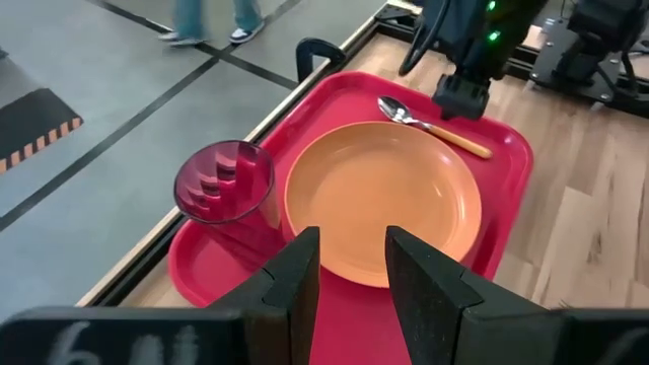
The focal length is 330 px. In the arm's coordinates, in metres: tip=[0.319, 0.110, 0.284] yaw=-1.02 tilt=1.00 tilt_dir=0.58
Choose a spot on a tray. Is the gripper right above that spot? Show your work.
Tray: at (357, 336)
Where the gripper would land: below the picture
Gap right in the picture ≈ 0.010 m
Gap up in the picture ≈ 0.035 m
Picture right, in the arm's axes = (cos(yaw), sin(yaw)) = (cos(-1.02), sin(-1.02)) = (0.523, -0.852)
Picture up, in the arm's axes = (-sin(yaw), cos(yaw)) = (0.852, 0.523)
Move = gap right × picture right + gap up × picture up = 0.010 × (0.523, -0.852) + 0.035 × (0.852, 0.523) = (0.035, 0.010) m
Target = tip + move = (0.319, 0.110) + (0.035, 0.010) = (0.354, 0.120) m
Distance to move = √(0.035² + 0.010²) = 0.036 m
Lined up (within 0.02 m)? 0.036 ≥ 0.02, so no
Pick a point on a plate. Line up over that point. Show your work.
Plate: at (377, 175)
Where the gripper would land: below the picture
Gap right in the picture ≈ 0.049 m
Gap up in the picture ≈ 0.248 m
Picture right, in the arm's axes = (cos(yaw), sin(yaw)) = (cos(-1.02), sin(-1.02)) = (0.523, -0.852)
Picture up, in the arm's axes = (-sin(yaw), cos(yaw)) = (0.852, 0.523)
Move = gap right × picture right + gap up × picture up = 0.049 × (0.523, -0.852) + 0.248 × (0.852, 0.523) = (0.237, 0.088) m
Target = tip + move = (0.319, 0.110) + (0.237, 0.088) = (0.556, 0.198) m
Distance to move = √(0.237² + 0.088²) = 0.253 m
Lined up already (within 0.02 m)? 0.253 ≥ 0.02, so no
